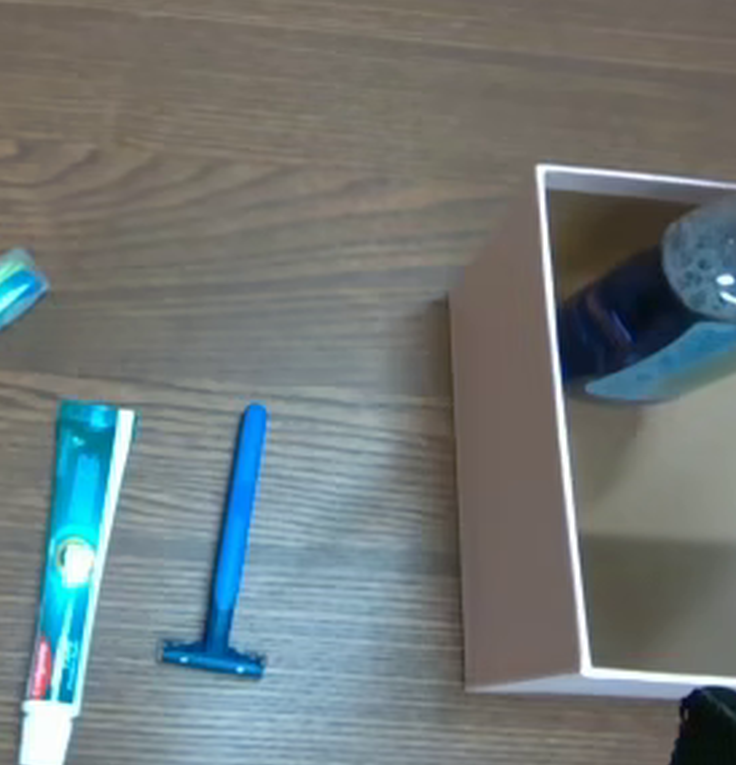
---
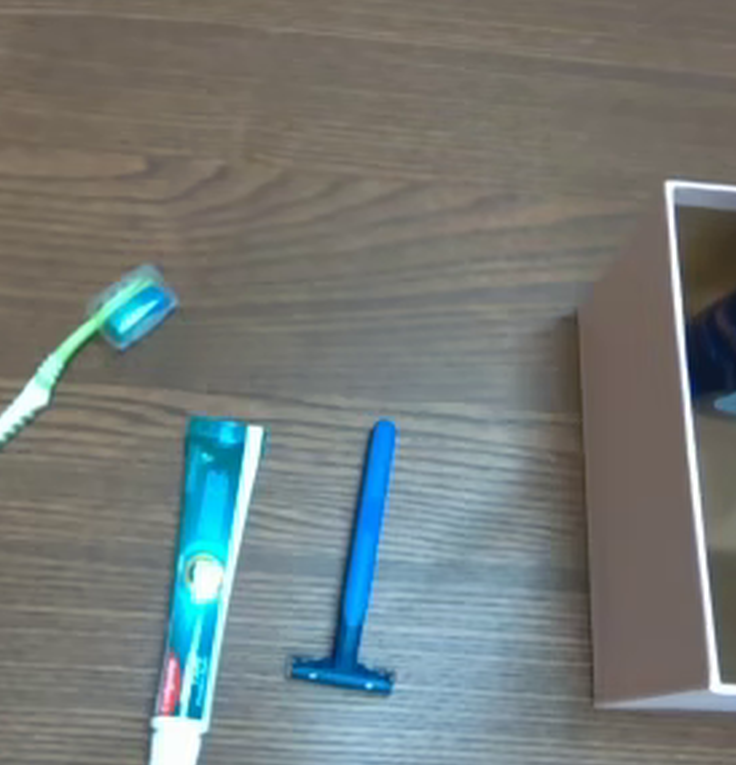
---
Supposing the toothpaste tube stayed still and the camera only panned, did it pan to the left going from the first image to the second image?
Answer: yes
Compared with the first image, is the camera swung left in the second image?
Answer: yes
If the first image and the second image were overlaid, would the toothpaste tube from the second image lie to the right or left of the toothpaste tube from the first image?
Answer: right
